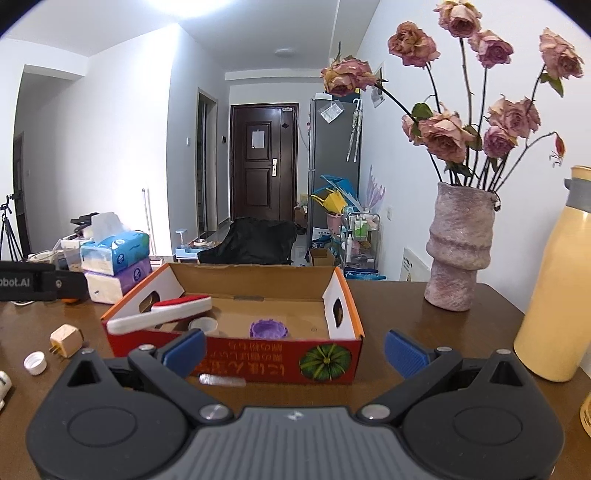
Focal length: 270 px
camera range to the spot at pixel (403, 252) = 1.47 m
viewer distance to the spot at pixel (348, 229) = 1.99 m
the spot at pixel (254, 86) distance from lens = 3.93 m
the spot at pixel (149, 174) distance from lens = 2.44 m
